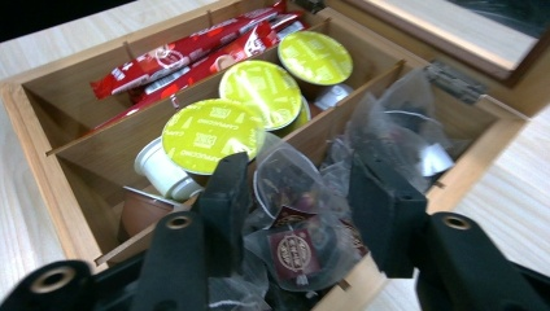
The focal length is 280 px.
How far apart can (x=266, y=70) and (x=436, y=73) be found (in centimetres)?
11.2

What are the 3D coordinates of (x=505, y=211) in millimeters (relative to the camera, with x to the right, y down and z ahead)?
(175, 43, 212)

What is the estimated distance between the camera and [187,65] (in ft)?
0.64

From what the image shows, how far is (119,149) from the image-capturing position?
0.550 ft

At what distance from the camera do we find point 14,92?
169 mm

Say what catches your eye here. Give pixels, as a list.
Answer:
- clear tea bag (288,201)

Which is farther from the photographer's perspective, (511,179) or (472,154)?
(511,179)

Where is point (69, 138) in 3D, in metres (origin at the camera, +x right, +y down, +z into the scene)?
(-0.145, -0.012, 0.198)

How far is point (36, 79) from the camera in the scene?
177 mm

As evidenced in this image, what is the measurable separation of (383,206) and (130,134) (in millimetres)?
149

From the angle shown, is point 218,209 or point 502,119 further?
point 502,119

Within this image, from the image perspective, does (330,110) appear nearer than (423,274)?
No

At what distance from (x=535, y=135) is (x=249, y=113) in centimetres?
27.2

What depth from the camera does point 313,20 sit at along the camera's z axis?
23.1 cm

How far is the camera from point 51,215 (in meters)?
0.12

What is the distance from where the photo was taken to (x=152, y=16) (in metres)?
0.36

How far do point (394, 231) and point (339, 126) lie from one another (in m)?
0.12

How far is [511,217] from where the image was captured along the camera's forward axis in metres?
0.21
